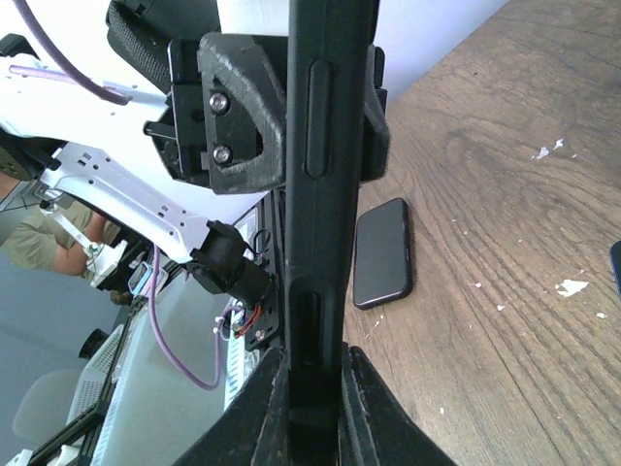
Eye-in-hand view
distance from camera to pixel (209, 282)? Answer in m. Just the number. 0.54
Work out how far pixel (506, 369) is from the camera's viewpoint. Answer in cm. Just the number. 30
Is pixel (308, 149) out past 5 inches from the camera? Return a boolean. false
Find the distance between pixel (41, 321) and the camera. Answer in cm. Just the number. 300
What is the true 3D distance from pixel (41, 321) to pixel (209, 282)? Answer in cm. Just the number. 324
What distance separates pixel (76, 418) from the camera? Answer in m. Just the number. 0.80
